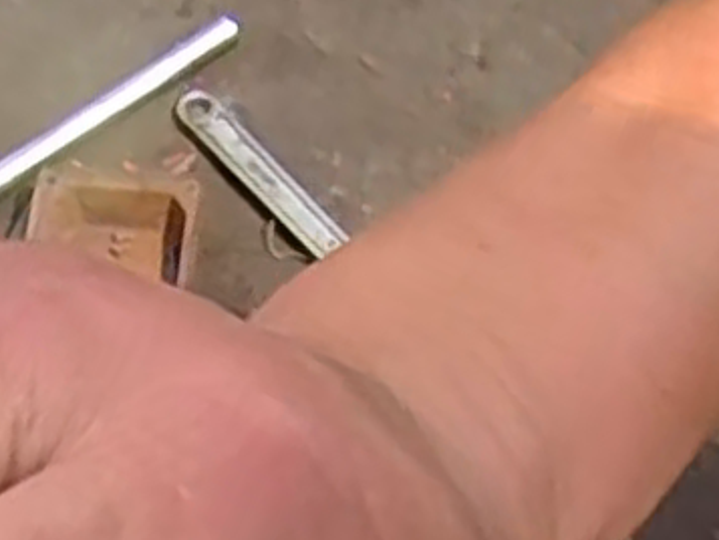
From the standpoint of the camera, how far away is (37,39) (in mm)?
942

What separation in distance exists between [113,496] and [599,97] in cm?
15.1

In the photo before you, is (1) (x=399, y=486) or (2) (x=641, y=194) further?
(2) (x=641, y=194)

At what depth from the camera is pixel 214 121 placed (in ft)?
2.883

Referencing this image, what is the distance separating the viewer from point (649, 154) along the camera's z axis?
0.738ft

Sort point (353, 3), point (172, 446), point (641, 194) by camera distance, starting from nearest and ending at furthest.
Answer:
point (172, 446) → point (641, 194) → point (353, 3)

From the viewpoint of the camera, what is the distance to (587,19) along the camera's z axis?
92.0 centimetres

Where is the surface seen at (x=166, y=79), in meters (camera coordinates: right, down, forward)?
(-0.130, -0.128, 0.885)

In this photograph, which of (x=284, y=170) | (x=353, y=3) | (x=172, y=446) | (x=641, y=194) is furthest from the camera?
(x=353, y=3)

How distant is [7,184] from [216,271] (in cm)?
15.2

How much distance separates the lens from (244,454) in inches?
4.50

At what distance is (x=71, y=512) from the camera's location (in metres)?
0.109

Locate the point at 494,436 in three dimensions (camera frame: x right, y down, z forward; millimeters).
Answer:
(17, 22, 180)

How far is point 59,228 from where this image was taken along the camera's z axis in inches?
32.22

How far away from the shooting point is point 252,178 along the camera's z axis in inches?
33.46

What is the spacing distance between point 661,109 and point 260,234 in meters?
0.610

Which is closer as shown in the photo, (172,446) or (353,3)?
(172,446)

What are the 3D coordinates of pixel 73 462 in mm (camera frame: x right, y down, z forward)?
(-25, 17, 114)

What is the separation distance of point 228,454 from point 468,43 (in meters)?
0.829

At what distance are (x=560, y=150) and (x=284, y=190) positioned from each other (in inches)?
24.30

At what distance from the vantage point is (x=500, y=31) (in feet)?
2.995

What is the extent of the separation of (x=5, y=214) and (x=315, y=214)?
8.07 inches
